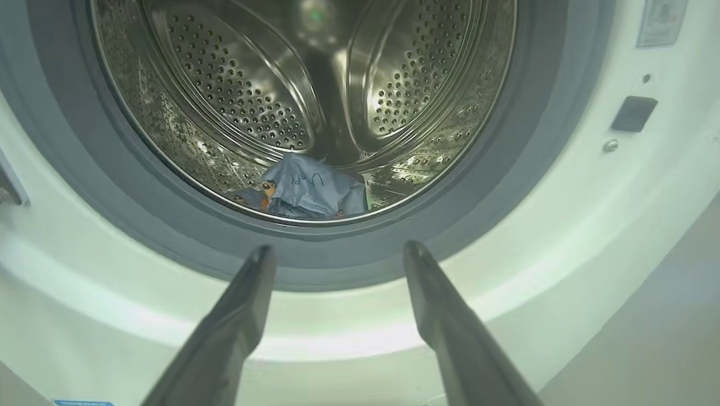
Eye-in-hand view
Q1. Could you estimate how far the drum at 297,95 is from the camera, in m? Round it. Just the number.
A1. 0.53

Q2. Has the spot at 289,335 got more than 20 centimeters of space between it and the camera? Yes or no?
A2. yes

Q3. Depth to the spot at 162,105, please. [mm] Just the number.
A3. 461

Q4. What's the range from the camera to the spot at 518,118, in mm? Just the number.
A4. 218

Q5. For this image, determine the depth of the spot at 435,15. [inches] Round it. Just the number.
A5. 19

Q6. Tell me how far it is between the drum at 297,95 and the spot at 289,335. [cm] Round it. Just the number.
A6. 38

